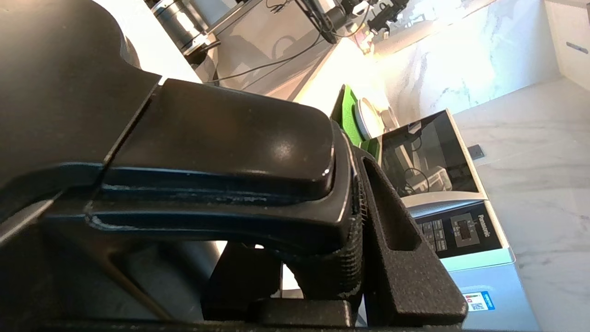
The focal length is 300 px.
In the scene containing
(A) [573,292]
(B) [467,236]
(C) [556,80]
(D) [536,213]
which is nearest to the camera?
(B) [467,236]

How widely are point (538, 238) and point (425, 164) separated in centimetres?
43.3

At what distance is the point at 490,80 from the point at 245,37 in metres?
1.188

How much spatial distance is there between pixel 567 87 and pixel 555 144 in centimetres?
37.0

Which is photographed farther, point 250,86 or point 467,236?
point 250,86

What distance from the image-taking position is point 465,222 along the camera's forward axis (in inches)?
19.04

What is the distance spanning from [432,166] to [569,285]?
1.426 feet

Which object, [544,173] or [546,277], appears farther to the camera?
[544,173]

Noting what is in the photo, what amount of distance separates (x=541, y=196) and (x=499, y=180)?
0.141m

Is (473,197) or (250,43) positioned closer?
(473,197)

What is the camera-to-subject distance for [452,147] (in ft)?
2.145

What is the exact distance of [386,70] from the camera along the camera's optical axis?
1497 millimetres

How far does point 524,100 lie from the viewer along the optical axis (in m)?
1.281

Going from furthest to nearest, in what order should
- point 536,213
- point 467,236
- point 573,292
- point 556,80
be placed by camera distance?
point 556,80, point 536,213, point 573,292, point 467,236

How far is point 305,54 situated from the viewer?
137.0 centimetres

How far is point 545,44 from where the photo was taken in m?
1.244

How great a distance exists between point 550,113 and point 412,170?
86.7 cm

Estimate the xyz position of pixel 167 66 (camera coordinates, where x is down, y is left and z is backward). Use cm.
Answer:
(-14.4, 18.3, -41.9)

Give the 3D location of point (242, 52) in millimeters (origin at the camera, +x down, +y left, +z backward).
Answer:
(-577, 270, -1479)

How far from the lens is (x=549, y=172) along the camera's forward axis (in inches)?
36.94

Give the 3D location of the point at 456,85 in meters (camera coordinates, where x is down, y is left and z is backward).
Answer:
(-0.406, -0.781, -1.452)

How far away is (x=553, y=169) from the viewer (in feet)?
3.071

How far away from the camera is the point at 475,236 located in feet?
1.491
